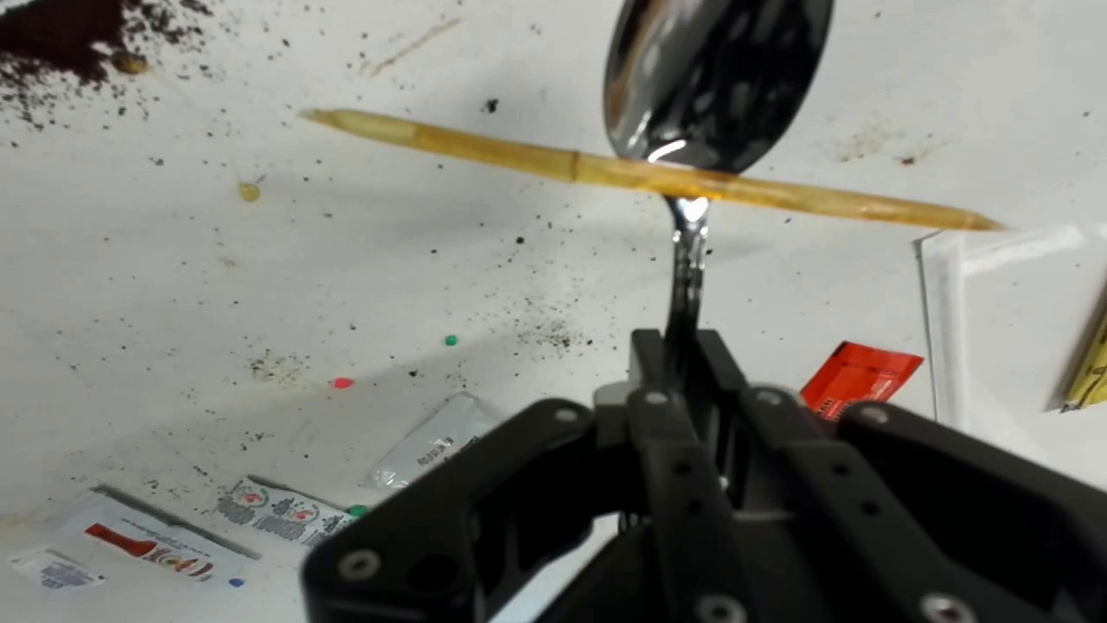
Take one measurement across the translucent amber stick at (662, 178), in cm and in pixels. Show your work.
Real size ≈ 23.7 cm
Edge pixels: (320, 123), (980, 230)
Size in the image = √((980 − 320)² + (230 − 123)²) = 669 px
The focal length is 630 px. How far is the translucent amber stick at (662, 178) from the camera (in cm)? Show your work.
Distance from the camera = focal length × real size ÷ size in the image = 630 × 23.7 ÷ 669 = 22.3 cm
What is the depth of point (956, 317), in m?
0.271
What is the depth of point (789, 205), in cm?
22.3
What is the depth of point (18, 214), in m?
0.193
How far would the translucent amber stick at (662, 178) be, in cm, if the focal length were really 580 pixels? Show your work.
Distance from the camera = focal length × real size ÷ size in the image = 580 × 23.7 ÷ 669 = 20.5 cm
